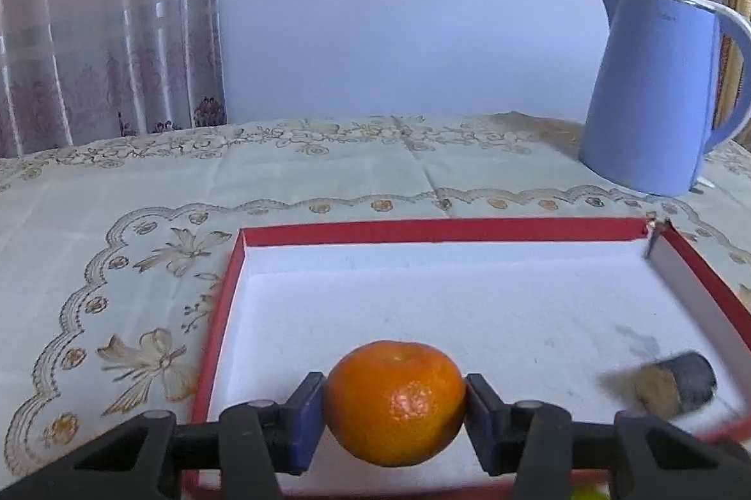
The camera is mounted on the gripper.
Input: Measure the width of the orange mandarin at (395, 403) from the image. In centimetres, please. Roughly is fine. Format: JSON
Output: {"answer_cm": 4}
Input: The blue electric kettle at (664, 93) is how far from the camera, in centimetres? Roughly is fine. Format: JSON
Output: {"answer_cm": 43}
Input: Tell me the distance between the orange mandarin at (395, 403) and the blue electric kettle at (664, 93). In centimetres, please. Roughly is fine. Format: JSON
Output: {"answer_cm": 47}
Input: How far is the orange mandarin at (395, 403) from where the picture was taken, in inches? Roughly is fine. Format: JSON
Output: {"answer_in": 5}
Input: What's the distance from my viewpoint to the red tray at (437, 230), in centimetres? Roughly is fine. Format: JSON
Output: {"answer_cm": 32}
